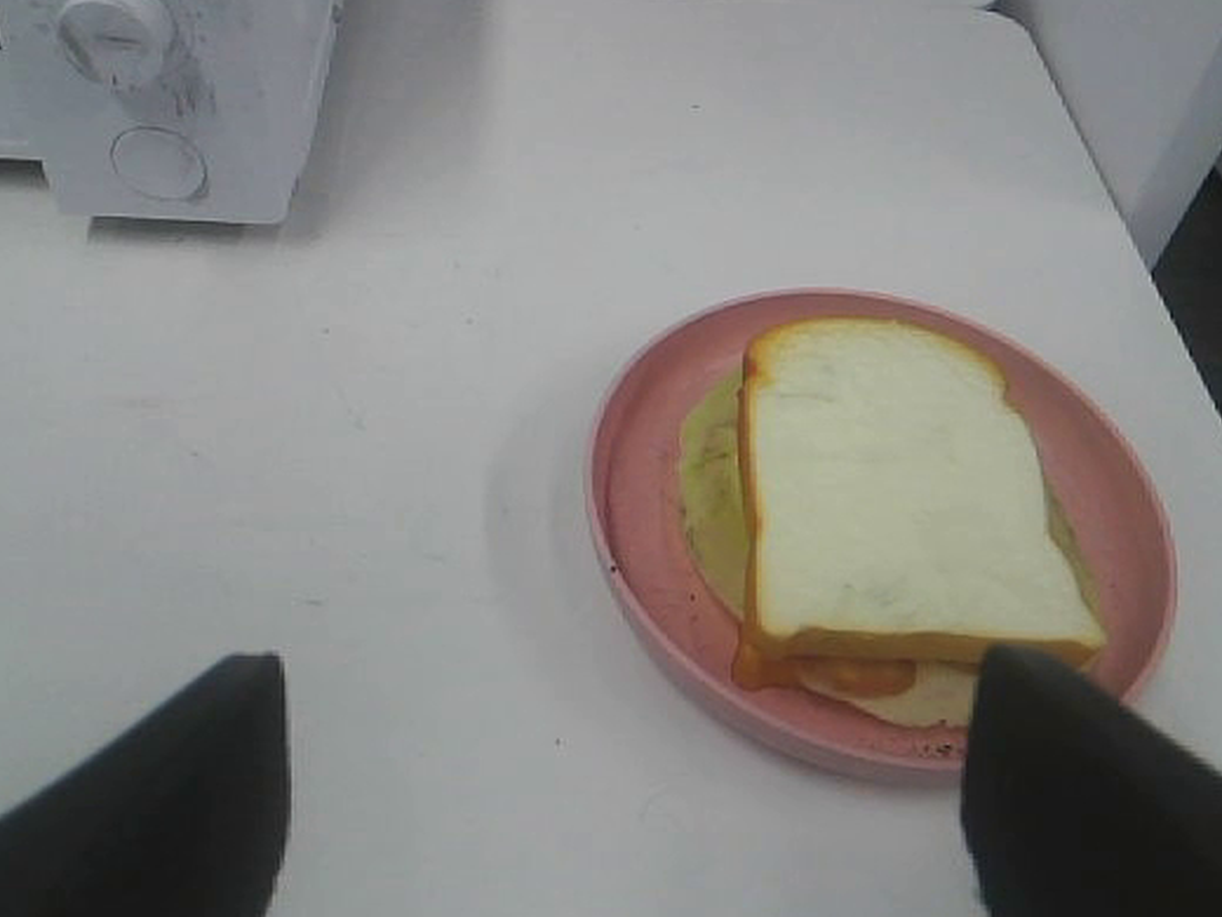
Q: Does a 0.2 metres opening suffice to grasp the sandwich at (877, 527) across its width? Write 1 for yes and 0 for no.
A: 1
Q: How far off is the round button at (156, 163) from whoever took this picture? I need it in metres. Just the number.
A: 0.480
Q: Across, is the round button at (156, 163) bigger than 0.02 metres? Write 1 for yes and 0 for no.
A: 1
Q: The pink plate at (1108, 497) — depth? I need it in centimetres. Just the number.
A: 44.0
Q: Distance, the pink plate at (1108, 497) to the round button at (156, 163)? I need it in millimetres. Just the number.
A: 396
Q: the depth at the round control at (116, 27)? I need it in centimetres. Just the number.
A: 41.7
